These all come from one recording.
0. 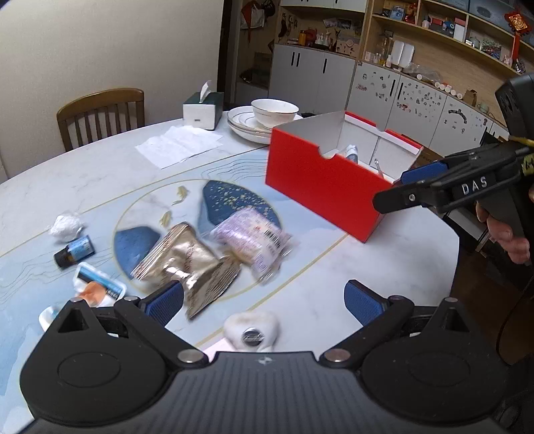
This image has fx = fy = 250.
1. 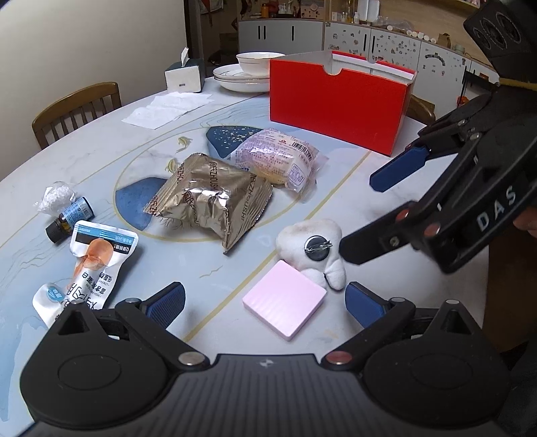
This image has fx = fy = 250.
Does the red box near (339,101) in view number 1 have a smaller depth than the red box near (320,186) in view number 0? yes
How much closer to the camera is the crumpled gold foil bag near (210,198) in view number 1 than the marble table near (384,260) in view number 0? 150 mm
